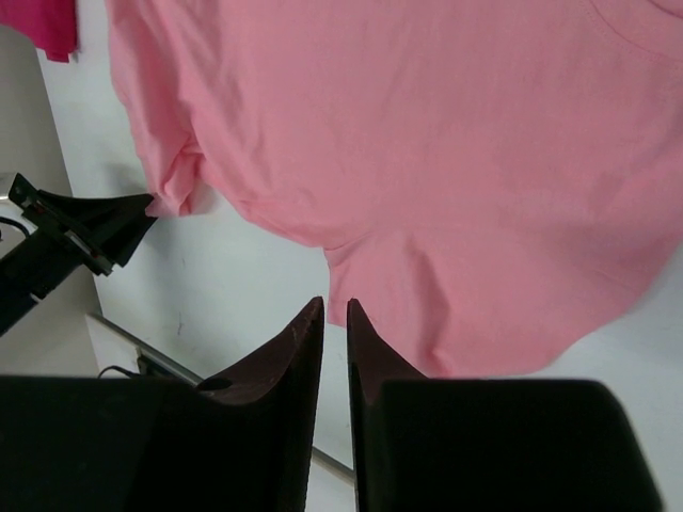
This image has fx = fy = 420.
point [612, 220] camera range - 21.3 cm.
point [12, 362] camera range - 69.7 cm.
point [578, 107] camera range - 20.8 cm.
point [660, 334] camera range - 21.5 cm.
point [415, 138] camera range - 26.7 cm.
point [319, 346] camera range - 13.8 cm.
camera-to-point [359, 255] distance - 32.4 cm.
